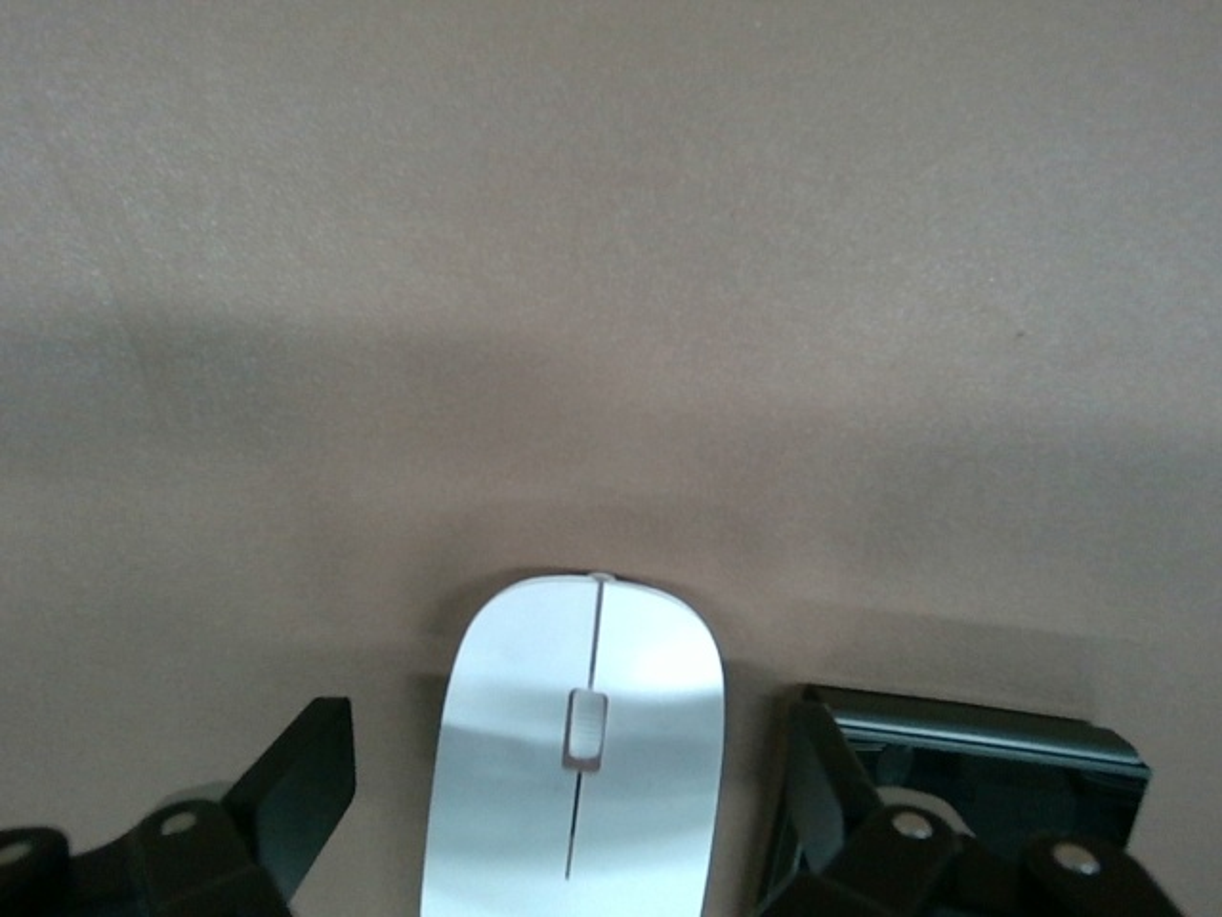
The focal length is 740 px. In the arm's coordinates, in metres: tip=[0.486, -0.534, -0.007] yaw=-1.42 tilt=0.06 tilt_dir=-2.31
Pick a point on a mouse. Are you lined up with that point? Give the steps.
Mouse: pixel (573, 747)
Spot straight below the gripper: (570, 746)
Gap right in the picture ≈ 0.002 m
Gap up in the picture ≈ 0.011 m
Picture right, in the arm's axes = (cos(yaw), sin(yaw)) = (cos(-1.42), sin(-1.42)) = (0.150, -0.989)
Picture up, in the arm's axes = (-sin(yaw), cos(yaw)) = (0.989, 0.150)
Move = gap right * picture right + gap up * picture up = 0.002 * (0.150, -0.989) + 0.011 * (0.989, 0.150) = (0.011, 0.000) m
Target = tip + move = (0.486, -0.534) + (0.011, 0.000) = (0.497, -0.534) m
Length of the move = sqrt(0.011^2 + 0.000^2) = 0.011 m
Lined up (within 0.02 m)? 0.011 < 0.02, so yes
